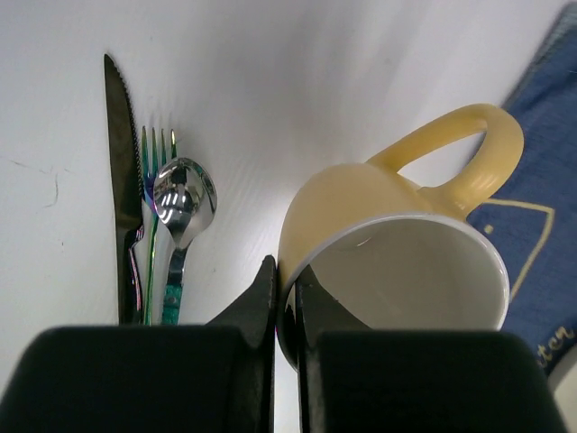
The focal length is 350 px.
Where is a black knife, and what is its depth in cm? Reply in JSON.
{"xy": [124, 160], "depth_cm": 22.5}
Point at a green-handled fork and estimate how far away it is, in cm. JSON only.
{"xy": [149, 175], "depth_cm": 23.1}
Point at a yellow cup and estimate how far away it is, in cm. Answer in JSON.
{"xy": [389, 244], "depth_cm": 18.2}
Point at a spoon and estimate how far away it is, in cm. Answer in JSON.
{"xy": [185, 194], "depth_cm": 21.5}
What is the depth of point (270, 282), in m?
0.11
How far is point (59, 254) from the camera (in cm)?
25.0
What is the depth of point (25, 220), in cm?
23.9
